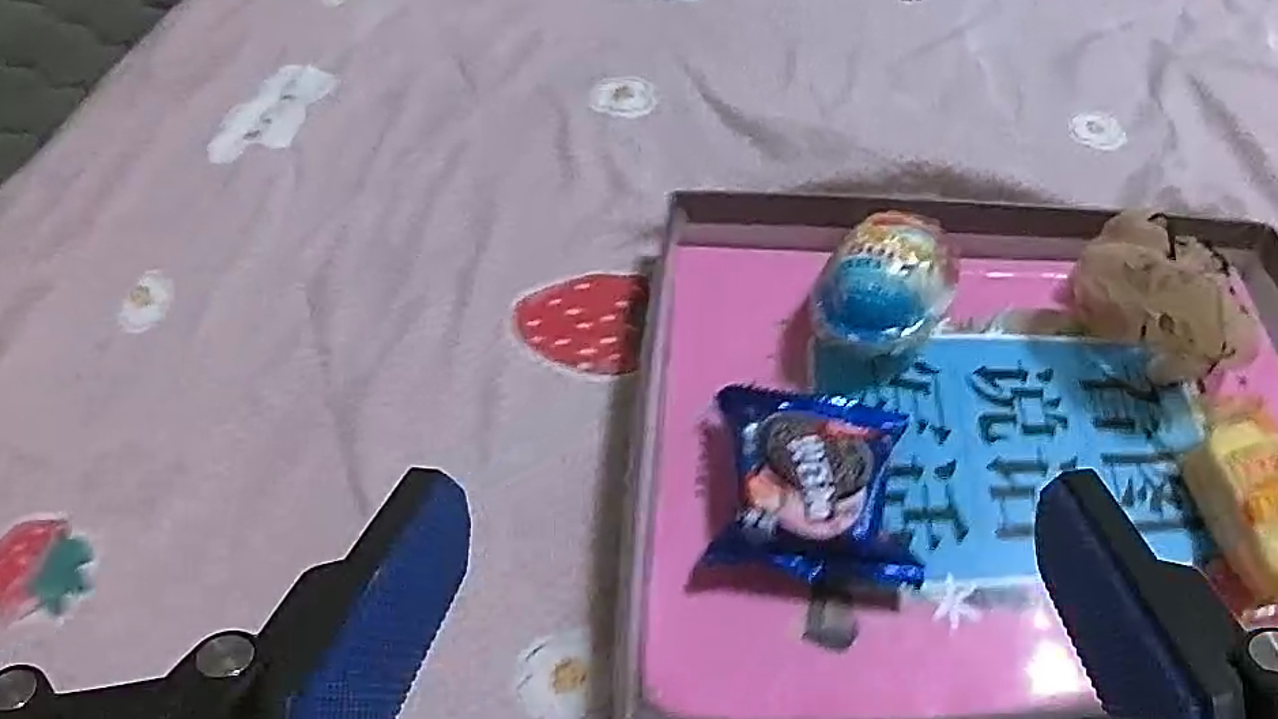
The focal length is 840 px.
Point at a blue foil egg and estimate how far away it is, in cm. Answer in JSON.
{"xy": [883, 281], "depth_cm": 31.3}
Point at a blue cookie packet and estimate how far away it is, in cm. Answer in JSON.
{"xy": [809, 492], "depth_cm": 26.7}
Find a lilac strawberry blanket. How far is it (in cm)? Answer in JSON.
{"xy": [448, 192], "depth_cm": 39.4}
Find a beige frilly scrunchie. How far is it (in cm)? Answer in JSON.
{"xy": [1162, 294], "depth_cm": 30.7}
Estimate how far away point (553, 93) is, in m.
0.453
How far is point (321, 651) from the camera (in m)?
0.073
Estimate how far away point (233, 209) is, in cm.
37.1
